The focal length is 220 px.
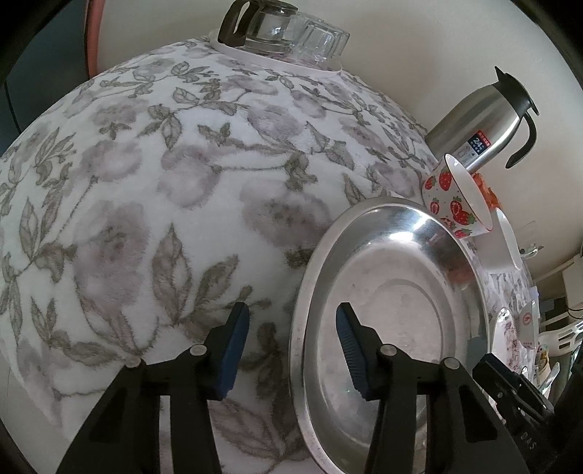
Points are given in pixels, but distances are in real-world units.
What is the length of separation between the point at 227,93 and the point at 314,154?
0.125 meters

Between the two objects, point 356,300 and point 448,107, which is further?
point 448,107

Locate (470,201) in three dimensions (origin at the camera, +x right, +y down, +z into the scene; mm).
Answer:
(260, -72, 240)

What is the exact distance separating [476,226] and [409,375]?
8.74 inches

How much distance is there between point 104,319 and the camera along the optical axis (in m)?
0.090

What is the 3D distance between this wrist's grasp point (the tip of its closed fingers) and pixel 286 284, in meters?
0.016

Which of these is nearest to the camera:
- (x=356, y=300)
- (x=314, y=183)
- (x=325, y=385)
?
(x=325, y=385)

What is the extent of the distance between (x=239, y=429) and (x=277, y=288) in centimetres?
9.0

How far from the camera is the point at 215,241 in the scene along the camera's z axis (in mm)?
133

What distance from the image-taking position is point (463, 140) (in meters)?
0.279

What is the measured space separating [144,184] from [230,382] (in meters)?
0.138

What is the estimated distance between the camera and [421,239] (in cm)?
18.8

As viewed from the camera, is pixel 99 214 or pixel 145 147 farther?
pixel 145 147

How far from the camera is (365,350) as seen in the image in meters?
0.078

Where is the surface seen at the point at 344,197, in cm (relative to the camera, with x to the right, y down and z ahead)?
(4.7, -4.7, 18.8)

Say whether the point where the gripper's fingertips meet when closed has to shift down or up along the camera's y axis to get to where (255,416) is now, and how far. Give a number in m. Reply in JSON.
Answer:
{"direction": "down", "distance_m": 0.060}

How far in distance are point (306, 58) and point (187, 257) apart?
1.381ft

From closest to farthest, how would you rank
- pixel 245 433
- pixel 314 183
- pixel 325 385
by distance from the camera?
pixel 245 433
pixel 325 385
pixel 314 183

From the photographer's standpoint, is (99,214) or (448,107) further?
(448,107)

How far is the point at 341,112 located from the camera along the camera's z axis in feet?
0.855

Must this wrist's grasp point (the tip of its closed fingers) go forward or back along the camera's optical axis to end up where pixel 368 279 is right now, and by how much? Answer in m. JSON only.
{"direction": "forward", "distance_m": 0.033}

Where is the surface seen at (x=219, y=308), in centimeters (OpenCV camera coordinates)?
(-4.0, 3.3, 11.9)

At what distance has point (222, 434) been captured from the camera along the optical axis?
9.0 centimetres

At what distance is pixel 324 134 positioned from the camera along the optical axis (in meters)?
0.218

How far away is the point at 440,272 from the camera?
0.195 meters

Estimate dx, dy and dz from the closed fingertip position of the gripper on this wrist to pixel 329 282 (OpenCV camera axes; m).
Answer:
(0.026, -0.014, 0.017)

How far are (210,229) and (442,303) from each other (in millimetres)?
224
